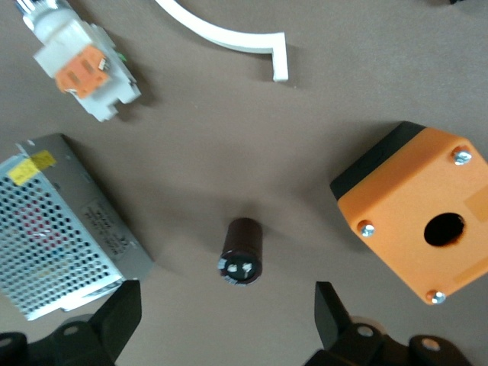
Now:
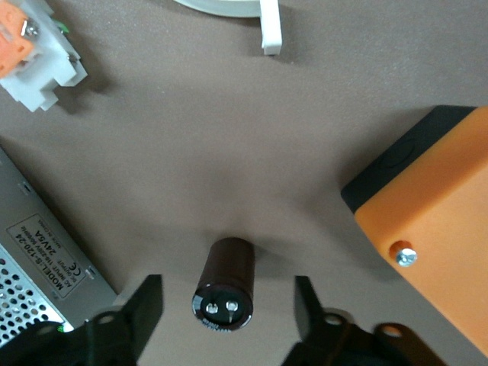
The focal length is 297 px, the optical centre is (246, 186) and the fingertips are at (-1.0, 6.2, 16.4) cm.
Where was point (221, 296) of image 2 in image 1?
[240, 259]
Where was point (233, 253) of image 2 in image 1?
[247, 229]
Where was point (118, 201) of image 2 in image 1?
[157, 189]
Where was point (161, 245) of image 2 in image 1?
[189, 223]
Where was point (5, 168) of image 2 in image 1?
[72, 162]
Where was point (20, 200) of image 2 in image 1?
[84, 187]
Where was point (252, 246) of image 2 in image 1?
[261, 225]
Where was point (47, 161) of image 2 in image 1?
[104, 157]
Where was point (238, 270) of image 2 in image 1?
[251, 241]
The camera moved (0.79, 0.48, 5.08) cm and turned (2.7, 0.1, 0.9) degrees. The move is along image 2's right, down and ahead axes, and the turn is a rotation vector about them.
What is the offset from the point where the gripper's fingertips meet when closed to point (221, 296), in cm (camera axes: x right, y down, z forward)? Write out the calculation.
Match in image 1: (240, 259)
Lens distortion: small
Without the rotation = (240, 259) rotated by (-2.7, -0.1, -0.9) degrees = (241, 274)
Shift in y = 274 - 296 = -22 px
Pixels from centre = 274 - 186 = 88 px
Depth = (focal length × move down - pixels from centre × move ahead) / shift = (297 × 0.48 - 88 × 5.08) / (-22) = (142.56 - 447.04) / (-22) = -304.48 / (-22) = 13.8 cm
Right of the camera = (x - centre x) × depth / focal length = (221 - 246) × 13.8 / 297 = -1.2 cm
Down from the camera = (y - centre y) × depth / focal length = (296 - 186) × 13.8 / 297 = 5.1 cm
From the fingertips = (right, down, depth) - fingertips = (-1.2, 5.1, 13.8) - (-1.0, 6.2, 16.4) = (-0.2, -1.1, -2.6) cm
Would closing now pinch that exact spot? maybe
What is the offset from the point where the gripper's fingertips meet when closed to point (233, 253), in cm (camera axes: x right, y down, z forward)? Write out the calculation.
Match in image 1: (247, 229)
Lens distortion: small
Without the rotation = (247, 229) rotated by (-2.7, -0.1, -0.9) degrees = (247, 243)
Shift in x = 247 - 233 = 14 px
Pixels from centre = 247 - 246 = 1 px
Depth = (focal length × move right - pixels from centre × move ahead) / shift = (297 × 0.79 - 1 × 5.08) / 14 = (234.63 - 5.08) / 14 = 229.55 / 14 = 16.4 cm
Right of the camera = (x - centre x) × depth / focal length = (233 - 246) × 16.4 / 297 = -0.7 cm
Down from the camera = (y - centre y) × depth / focal length = (253 - 186) × 16.4 / 297 = 3.7 cm
From the fingertips = (right, down, depth) - fingertips = (-0.7, 3.7, 16.4) - (-1.0, 6.2, 16.4) = (0.3, -2.5, 0.0) cm
Would closing now pinch that exact spot? no
